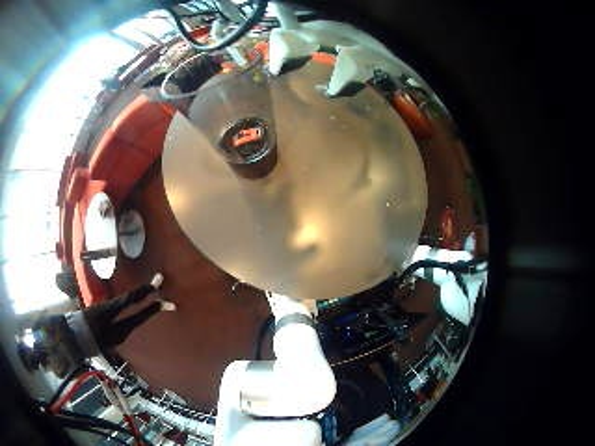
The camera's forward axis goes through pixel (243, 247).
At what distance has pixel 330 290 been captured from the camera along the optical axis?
0.300 m

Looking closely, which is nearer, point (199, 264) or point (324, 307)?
point (324, 307)

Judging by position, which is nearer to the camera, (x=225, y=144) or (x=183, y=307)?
(x=225, y=144)

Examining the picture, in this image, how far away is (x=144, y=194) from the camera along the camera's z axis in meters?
1.365

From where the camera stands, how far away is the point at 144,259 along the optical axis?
1456mm

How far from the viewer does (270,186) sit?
30.7cm

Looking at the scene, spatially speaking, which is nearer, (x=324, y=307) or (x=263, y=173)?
(x=263, y=173)

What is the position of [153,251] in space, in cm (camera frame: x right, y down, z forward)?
(-99.2, 4.9, 140.5)

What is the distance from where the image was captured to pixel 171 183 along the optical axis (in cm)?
36.6

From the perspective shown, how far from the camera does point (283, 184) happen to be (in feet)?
0.982

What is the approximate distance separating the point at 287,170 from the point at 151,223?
155.1cm

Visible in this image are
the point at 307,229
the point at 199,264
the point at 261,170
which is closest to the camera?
the point at 261,170

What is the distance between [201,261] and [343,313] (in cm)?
114.7

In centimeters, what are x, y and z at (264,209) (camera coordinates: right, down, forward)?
(5.4, -9.0, 31.6)

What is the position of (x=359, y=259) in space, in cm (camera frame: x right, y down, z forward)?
(28.6, 2.9, 27.3)

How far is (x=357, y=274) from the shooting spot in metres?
0.277

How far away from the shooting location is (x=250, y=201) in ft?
1.058

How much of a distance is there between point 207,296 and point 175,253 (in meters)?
0.535

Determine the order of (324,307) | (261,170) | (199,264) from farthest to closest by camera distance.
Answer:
(199,264) → (324,307) → (261,170)

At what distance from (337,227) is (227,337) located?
1.454 meters

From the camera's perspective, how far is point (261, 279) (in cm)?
33.8

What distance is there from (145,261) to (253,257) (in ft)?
5.319

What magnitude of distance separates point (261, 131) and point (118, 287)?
2.633 m
